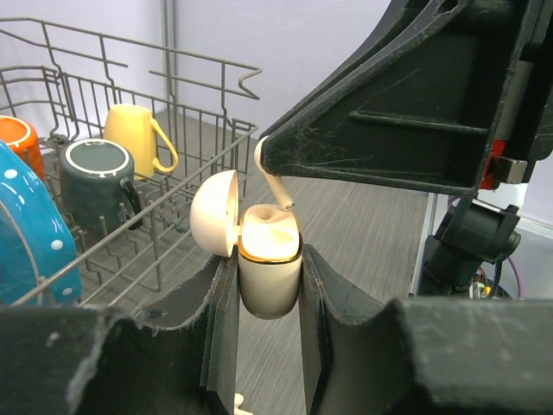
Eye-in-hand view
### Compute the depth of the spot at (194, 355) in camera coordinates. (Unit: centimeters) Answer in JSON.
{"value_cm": 6.2}

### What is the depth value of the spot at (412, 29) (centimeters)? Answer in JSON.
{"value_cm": 11.5}

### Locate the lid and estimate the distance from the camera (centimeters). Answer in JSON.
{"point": [213, 212], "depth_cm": 10.6}

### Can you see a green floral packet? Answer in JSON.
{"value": false}

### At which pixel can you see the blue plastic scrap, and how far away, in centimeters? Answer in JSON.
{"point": null, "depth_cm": null}

